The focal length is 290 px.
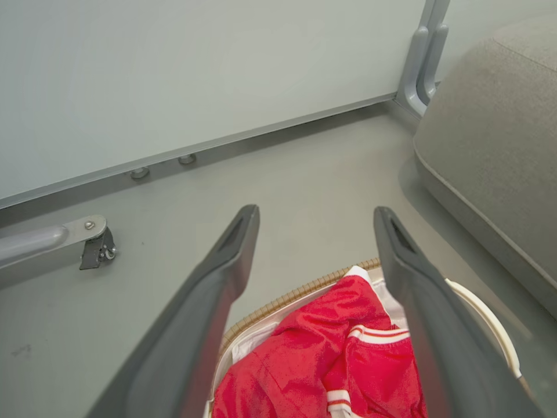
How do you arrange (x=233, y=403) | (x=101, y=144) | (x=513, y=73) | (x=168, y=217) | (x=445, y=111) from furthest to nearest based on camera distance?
1. (x=168, y=217)
2. (x=101, y=144)
3. (x=445, y=111)
4. (x=513, y=73)
5. (x=233, y=403)

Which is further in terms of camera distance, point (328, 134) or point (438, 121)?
point (328, 134)

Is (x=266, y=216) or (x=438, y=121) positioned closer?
(x=438, y=121)

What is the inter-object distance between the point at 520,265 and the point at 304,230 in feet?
1.200

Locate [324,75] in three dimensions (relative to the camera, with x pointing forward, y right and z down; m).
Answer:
(0.603, 0.101, -0.296)

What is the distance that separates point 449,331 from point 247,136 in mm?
627

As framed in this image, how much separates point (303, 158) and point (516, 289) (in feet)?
1.675

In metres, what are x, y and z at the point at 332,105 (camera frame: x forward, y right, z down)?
(0.674, 0.135, -0.256)

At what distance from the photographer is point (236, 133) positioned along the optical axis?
629mm

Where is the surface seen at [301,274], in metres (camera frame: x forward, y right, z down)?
(0.508, 0.044, 0.117)

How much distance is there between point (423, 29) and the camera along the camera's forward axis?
0.599 metres

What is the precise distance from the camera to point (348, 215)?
1.905ft

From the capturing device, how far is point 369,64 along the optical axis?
627mm

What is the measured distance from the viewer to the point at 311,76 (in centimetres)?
59.4

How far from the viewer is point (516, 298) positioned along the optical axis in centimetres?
45.6

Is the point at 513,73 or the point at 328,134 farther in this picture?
the point at 328,134

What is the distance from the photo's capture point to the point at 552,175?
0.309 m

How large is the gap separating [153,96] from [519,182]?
590 millimetres

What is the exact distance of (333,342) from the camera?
0.292 m

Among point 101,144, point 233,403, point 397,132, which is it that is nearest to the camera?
point 233,403

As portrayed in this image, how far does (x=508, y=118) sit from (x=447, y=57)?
19.68 inches

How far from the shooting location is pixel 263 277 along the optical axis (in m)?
0.508

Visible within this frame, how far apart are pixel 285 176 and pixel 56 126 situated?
42.2 cm
